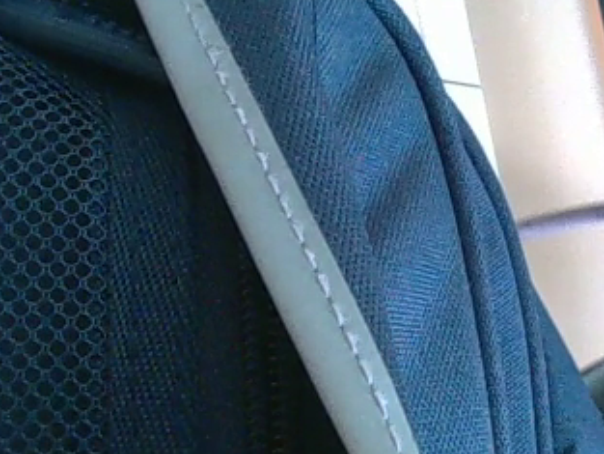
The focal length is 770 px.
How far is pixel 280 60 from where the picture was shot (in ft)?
0.35

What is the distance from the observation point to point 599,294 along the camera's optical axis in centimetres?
77.1

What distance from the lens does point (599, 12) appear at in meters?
0.75

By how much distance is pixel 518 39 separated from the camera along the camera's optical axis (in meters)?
0.81

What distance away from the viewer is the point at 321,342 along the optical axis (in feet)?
0.27

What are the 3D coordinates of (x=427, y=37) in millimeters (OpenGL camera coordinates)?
(114, 171, -693)

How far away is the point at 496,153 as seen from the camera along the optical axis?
0.83 metres

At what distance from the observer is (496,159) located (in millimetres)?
835

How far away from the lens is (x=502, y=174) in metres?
0.83

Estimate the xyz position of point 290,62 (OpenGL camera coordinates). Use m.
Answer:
(-0.001, 0.022, -0.106)

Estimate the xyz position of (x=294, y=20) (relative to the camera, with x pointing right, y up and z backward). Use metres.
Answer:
(-0.001, 0.029, -0.111)

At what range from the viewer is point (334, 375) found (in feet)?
0.27
